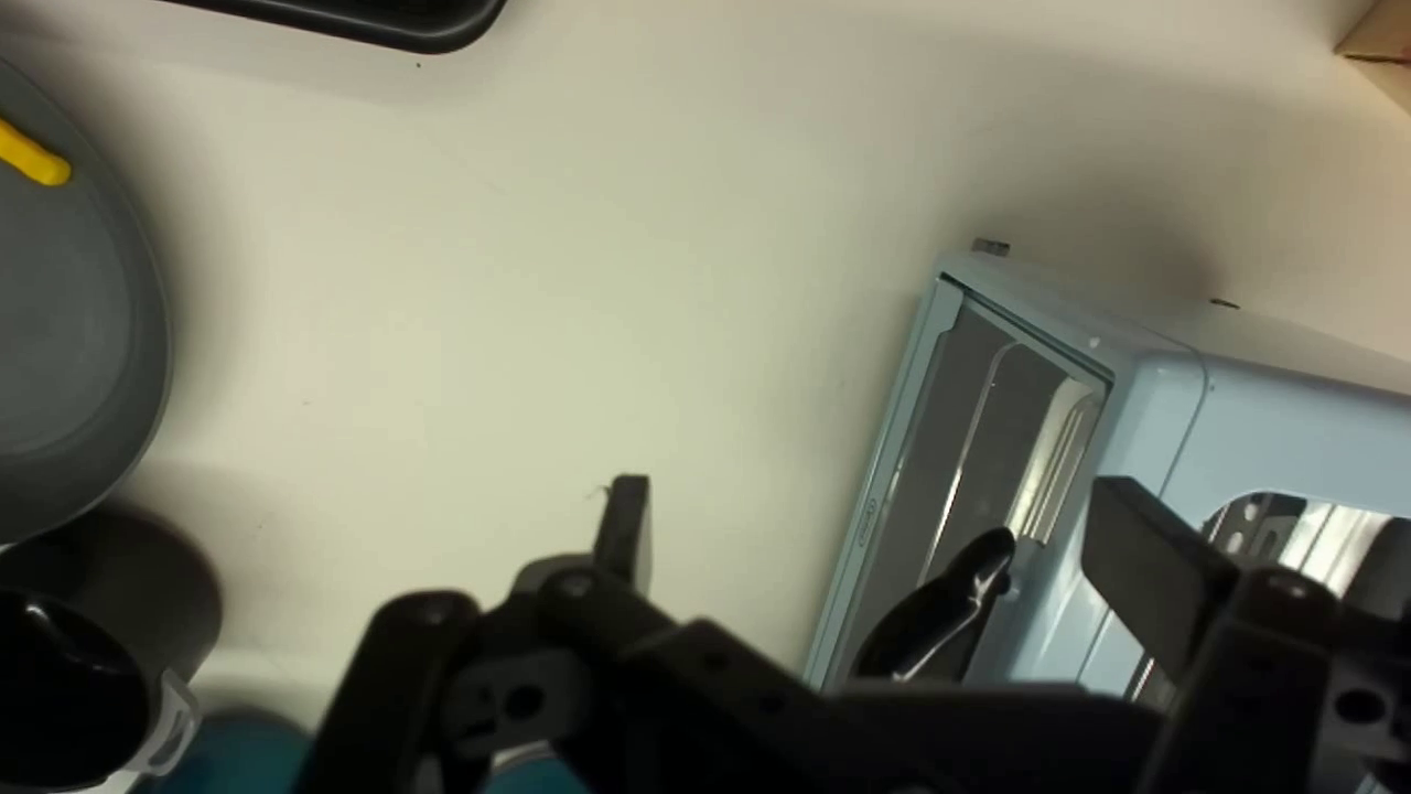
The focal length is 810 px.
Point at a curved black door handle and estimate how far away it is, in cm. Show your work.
Location: (933, 624)
Edges: (920, 588), (973, 650)
Size in pixels = √((973 − 920)² + (650 − 588)²) = 82 px
Actual size ≈ 2.7 cm
Depth = focal length × actual size / size in pixels = 810 × 2.7 / 82 = 26.7 cm
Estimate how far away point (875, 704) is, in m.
0.09
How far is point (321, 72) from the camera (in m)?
0.36
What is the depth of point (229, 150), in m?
0.37
